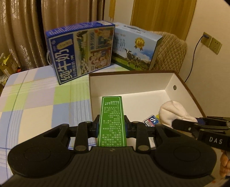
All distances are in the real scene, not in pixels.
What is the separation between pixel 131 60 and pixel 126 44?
8.4cm

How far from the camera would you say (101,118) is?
12.0cm

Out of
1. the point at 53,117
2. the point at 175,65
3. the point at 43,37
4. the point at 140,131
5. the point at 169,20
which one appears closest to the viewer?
the point at 140,131

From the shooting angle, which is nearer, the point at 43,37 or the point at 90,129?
the point at 90,129

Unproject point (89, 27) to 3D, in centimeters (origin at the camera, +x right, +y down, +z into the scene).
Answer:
(-8.5, -23.7, 34.0)

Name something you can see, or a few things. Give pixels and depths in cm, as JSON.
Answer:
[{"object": "green carton", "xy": [112, 119], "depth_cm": 11.8}, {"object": "desk", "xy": [35, 100], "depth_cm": 36.1}]

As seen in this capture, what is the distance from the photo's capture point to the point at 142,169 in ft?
0.140

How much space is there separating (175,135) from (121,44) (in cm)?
48.2

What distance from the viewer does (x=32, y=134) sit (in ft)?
0.881

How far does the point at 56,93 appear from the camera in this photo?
0.399 metres

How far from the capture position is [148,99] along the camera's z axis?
0.422m

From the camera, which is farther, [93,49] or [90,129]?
[93,49]

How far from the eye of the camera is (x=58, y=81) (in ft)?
1.361

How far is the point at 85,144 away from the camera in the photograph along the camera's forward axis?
0.065 m

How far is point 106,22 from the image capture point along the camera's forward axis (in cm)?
39.9

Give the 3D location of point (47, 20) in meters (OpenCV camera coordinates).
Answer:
(-0.785, -0.860, 0.904)

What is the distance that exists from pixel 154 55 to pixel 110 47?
0.203 m

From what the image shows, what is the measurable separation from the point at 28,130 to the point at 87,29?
0.424m
